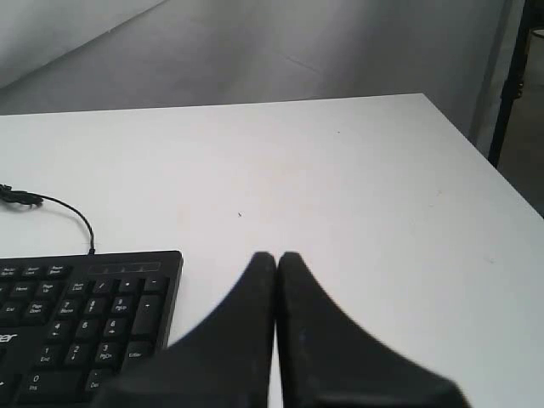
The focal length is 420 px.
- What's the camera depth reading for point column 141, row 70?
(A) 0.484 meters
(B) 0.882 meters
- (B) 0.882 meters
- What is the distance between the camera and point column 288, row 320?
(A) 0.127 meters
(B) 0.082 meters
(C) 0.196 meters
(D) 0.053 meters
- (B) 0.082 meters
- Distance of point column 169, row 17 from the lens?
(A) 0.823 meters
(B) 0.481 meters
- (A) 0.823 meters
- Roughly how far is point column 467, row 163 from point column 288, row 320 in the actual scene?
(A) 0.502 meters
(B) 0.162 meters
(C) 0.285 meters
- (A) 0.502 meters
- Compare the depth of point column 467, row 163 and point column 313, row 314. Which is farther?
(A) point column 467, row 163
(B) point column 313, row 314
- (A) point column 467, row 163
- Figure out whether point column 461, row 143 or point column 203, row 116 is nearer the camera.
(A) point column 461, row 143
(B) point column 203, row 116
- (A) point column 461, row 143
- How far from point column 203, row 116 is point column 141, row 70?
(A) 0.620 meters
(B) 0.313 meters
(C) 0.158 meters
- (B) 0.313 meters
